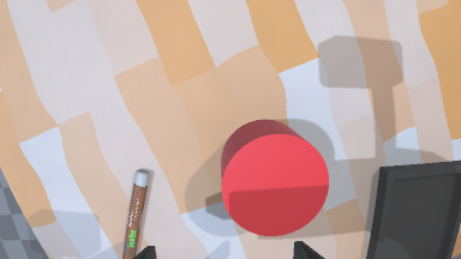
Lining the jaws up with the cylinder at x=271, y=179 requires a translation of 2.4 cm right and 3.3 cm up.
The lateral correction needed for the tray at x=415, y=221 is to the right.
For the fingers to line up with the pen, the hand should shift 5.8 cm left.
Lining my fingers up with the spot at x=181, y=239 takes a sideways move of 2.9 cm left.
